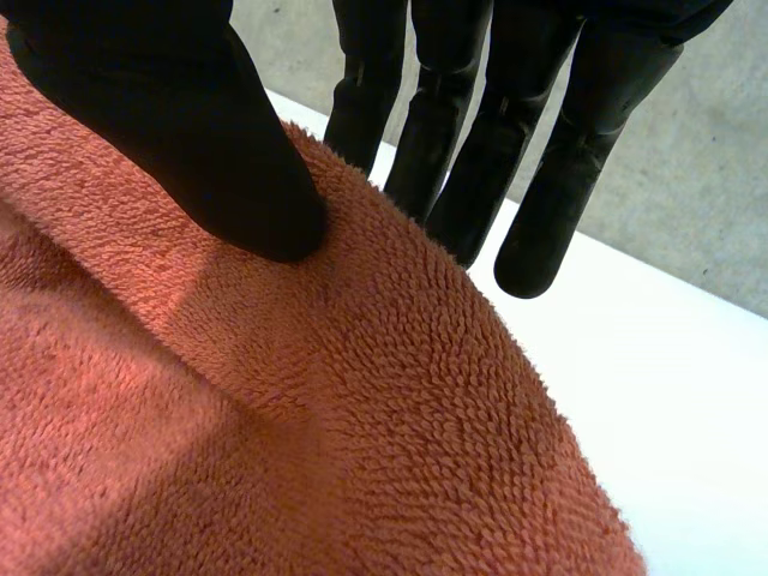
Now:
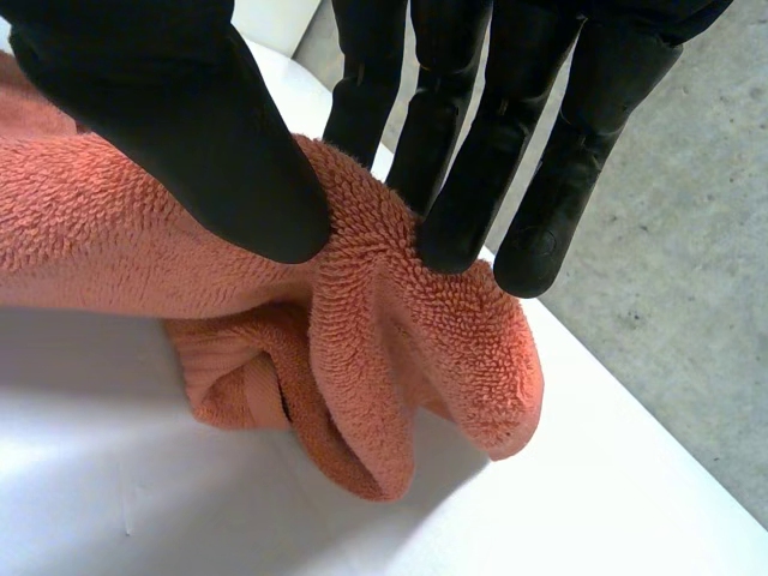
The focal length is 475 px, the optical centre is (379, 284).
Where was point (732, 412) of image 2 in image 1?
[705, 211]
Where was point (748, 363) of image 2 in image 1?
[704, 148]
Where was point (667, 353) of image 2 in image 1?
[615, 175]
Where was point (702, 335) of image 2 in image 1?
[646, 138]
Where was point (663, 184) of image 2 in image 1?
out of view
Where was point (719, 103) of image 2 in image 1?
out of view
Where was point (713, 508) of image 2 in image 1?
[722, 322]
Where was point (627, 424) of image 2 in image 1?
[599, 268]
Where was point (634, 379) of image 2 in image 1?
[590, 221]
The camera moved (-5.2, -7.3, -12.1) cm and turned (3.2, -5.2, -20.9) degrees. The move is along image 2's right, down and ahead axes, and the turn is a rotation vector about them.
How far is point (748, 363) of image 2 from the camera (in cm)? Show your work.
Same point in image 1: (704, 148)
Lens distortion: small
Without the rotation = (704, 148) rotated by (-3.2, 5.2, 20.9) degrees = (793, 307)
Shift in y = 307 − 363 = -56 px
Pixels from centre = 307 − 284 = 23 px
Depth = (focal length × move down − pixels from centre × move ahead) / shift = (475 × (-7.3) − 23 × (-12.1)) / (-56) = (-3467.5 − (-278.3)) / (-56) = -3189.2 / (-56) = 56.9 cm
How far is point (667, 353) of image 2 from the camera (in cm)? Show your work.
Same point in image 1: (615, 175)
Lens distortion: small
Without the rotation = (615, 175) rotated by (-3.2, 5.2, 20.9) degrees = (689, 300)
Shift in y = 300 − 353 = -53 px
Pixels from centre = 300 − 284 = 16 px
Depth = (focal length × move down − pixels from centre × move ahead) / shift = (475 × (-7.3) − 16 × (-12.1)) / (-53) = (-3467.5 − (-193.6)) / (-53) = -3273.9 / (-53) = 61.8 cm
